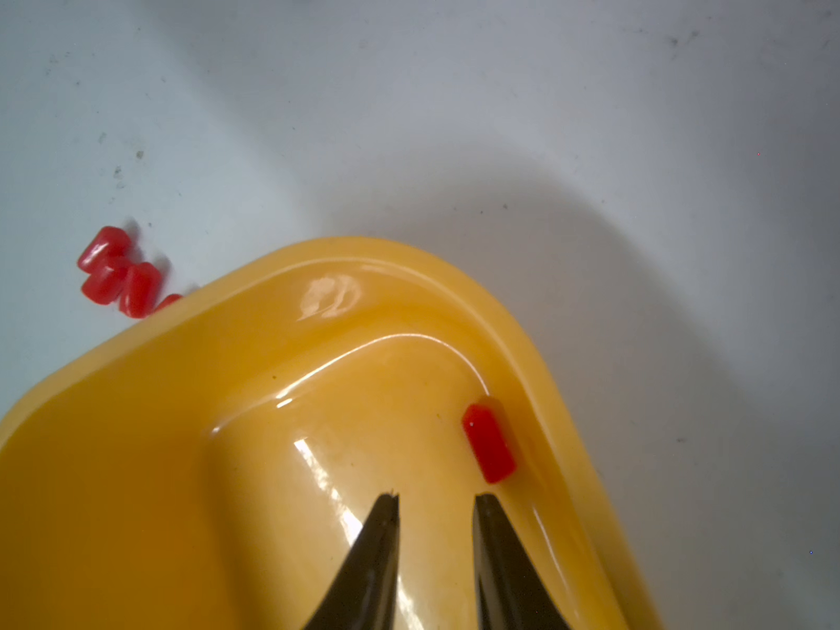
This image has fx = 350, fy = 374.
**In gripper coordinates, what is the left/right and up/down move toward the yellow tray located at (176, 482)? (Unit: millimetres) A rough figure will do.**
To center the yellow tray located at (176, 482) on the tool axis, the gripper moves 95mm to the left and 24mm down.

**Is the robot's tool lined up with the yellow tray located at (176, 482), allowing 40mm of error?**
no

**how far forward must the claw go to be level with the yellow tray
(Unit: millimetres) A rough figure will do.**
The approach depth from the fingertips to the yellow tray is about 28mm.

